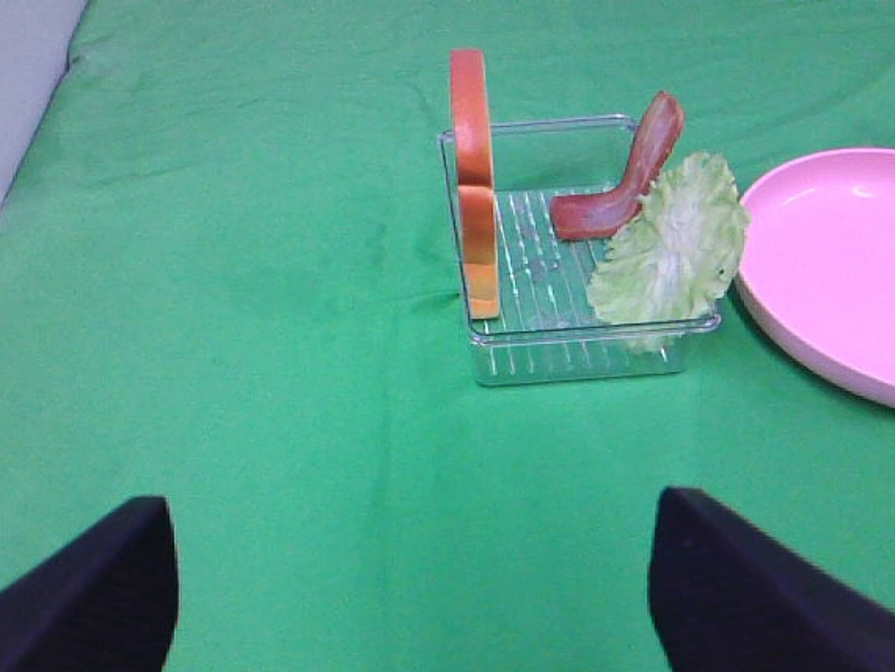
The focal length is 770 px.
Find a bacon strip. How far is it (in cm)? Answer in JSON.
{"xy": [581, 215], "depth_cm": 53.0}
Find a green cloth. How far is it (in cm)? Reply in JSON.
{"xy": [209, 317], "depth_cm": 48.7}
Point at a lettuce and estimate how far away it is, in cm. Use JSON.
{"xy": [672, 259], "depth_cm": 45.4}
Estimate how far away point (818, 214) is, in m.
0.518
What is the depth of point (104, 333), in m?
0.482
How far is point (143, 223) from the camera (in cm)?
54.8
